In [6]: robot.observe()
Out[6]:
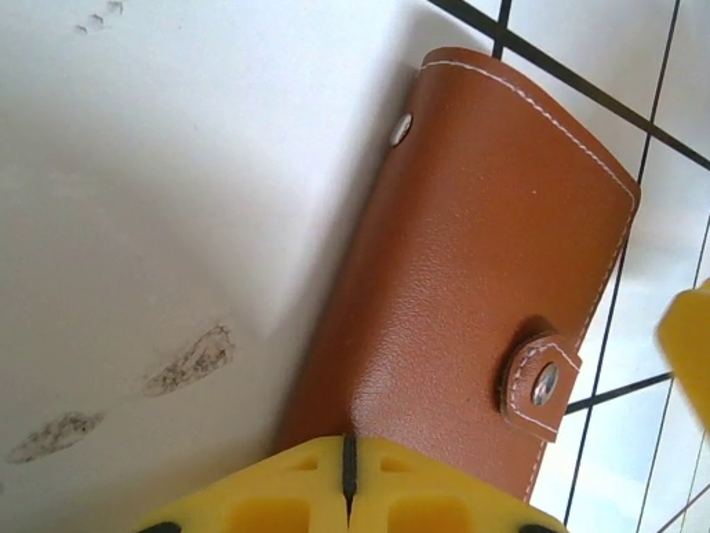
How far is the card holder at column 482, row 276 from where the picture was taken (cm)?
10.4 centimeters
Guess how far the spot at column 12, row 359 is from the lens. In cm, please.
6.6 centimeters
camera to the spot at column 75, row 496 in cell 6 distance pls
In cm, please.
7.5 centimeters
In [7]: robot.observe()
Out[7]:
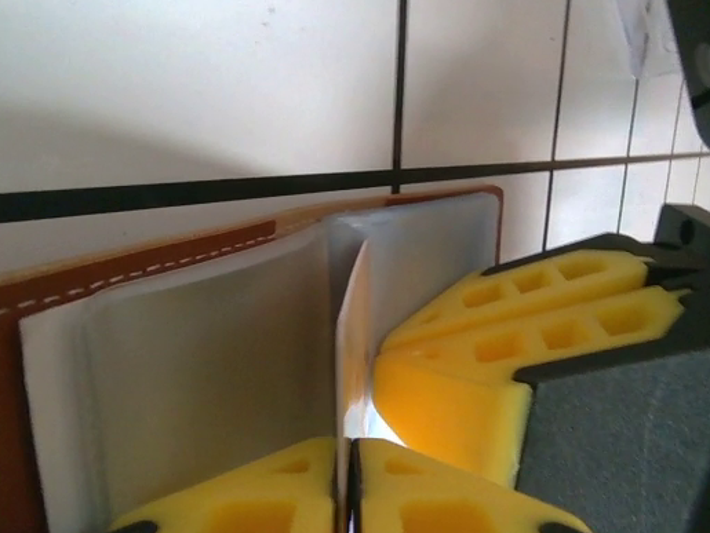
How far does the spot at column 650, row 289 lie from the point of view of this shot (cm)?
11.2 centimeters
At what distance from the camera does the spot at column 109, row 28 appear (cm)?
7.7 centimeters
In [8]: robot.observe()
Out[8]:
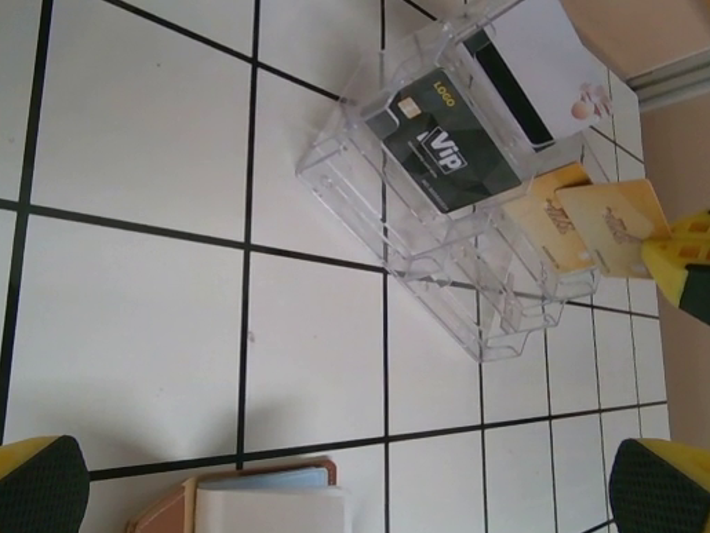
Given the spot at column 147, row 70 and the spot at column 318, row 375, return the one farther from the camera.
The spot at column 318, row 375
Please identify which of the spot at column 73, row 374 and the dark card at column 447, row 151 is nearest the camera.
The spot at column 73, row 374
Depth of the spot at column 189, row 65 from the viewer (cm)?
25.8 centimeters
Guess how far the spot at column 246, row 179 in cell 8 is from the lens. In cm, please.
27.2 centimeters
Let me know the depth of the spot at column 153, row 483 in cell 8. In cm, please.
22.1 centimeters
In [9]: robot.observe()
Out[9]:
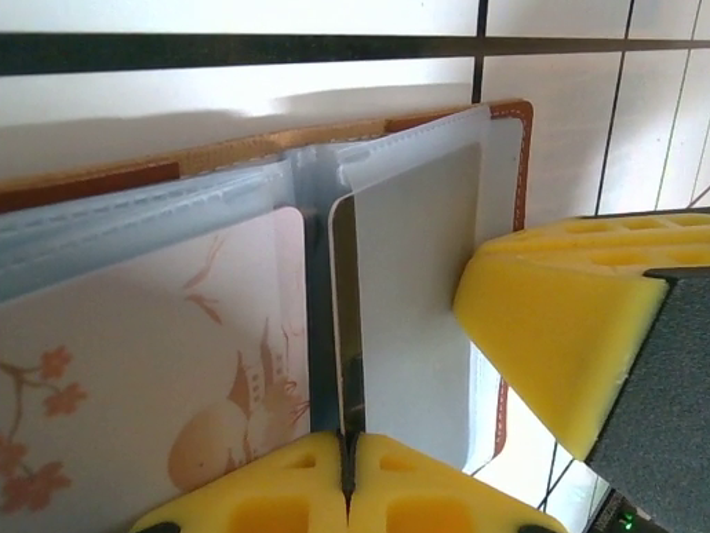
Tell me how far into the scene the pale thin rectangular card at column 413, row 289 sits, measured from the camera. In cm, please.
10.4 centimeters
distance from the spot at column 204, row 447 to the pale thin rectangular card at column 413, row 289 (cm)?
4.9 centimeters
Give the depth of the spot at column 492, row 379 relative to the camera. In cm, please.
15.0 centimeters
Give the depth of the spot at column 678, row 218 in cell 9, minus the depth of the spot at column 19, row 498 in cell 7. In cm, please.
5.5 centimeters
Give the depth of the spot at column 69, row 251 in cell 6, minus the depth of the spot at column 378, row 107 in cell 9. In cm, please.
-2.7 centimeters
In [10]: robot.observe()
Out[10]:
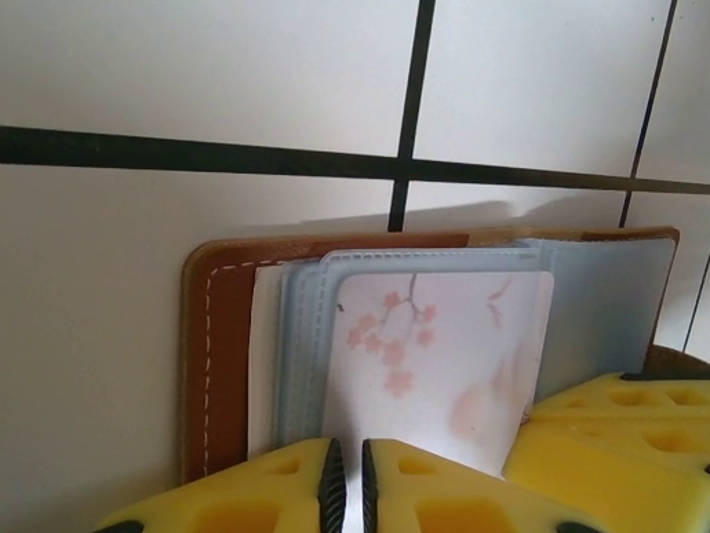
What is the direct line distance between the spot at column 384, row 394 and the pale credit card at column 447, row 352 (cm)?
1.6 centimeters
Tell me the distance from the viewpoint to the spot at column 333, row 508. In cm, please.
8.5 centimeters
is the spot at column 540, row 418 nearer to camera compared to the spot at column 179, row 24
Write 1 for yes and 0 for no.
0
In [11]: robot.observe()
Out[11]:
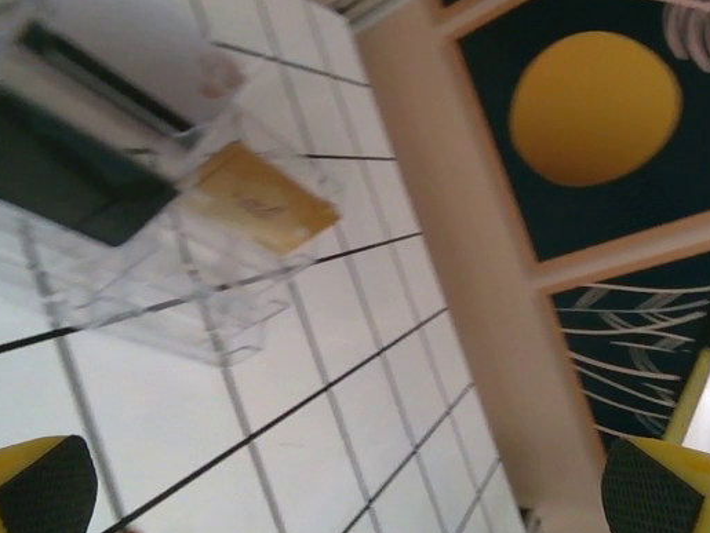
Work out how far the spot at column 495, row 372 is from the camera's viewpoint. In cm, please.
73.5 centimeters
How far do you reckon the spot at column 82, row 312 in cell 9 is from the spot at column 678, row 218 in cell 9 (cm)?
12.8 centimeters
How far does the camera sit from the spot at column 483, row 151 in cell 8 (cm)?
30.0 centimeters
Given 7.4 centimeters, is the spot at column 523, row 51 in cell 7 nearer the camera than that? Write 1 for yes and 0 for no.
0
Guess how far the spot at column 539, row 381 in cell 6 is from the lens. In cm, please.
11.7 centimeters
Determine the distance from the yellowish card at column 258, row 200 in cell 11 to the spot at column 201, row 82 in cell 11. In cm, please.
7.1 centimeters
